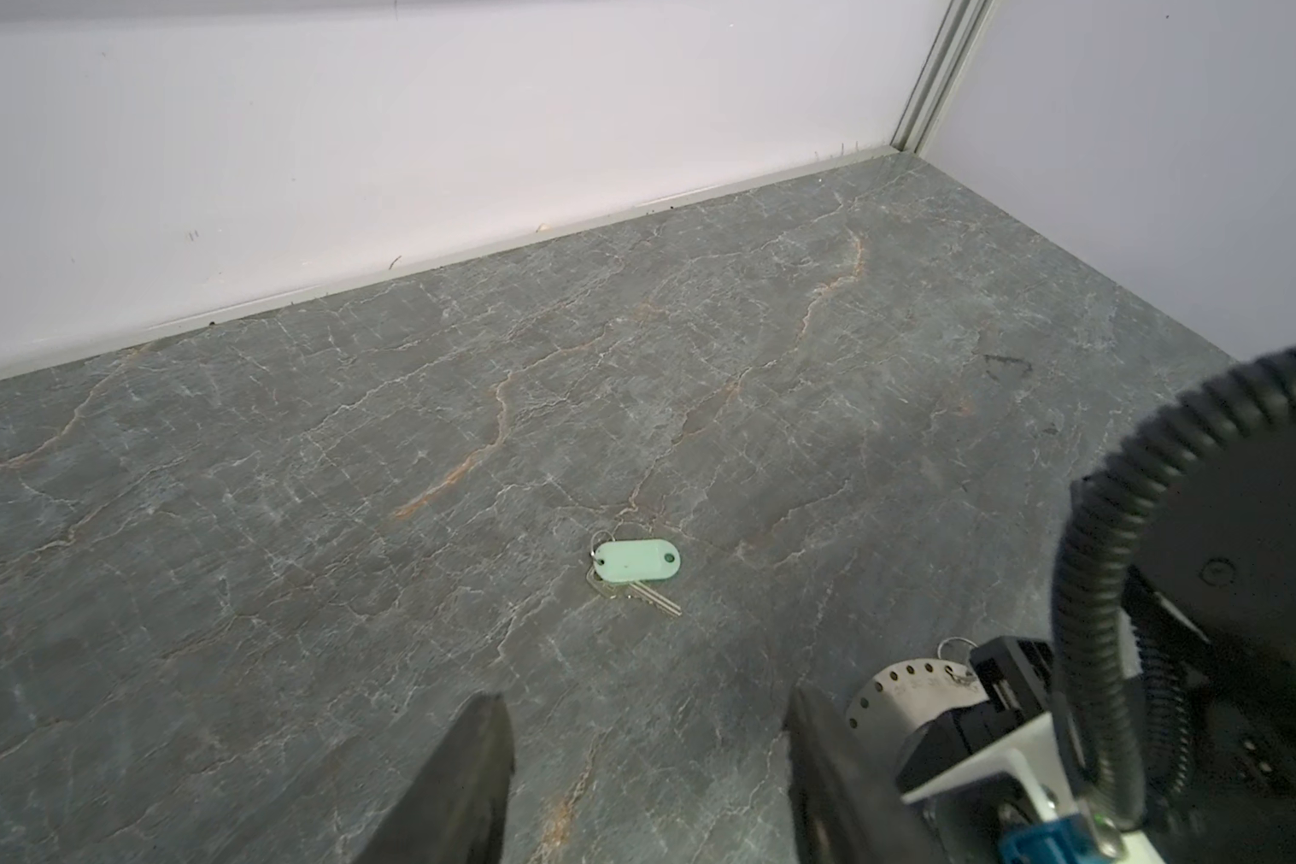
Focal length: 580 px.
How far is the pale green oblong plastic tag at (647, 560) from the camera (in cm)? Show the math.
Physical span ~ 4.9 cm
Opposite edges: (593, 563), (679, 559)
Apparent span = sqrt((679 - 593)**2 + (563 - 559)**2) = 86 px
Depth = focal length * physical span / apparent span = 580 * 4.9 / 86 = 33.0 cm
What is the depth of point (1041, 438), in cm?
43.2
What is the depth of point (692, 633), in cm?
30.4
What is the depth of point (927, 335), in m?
0.494
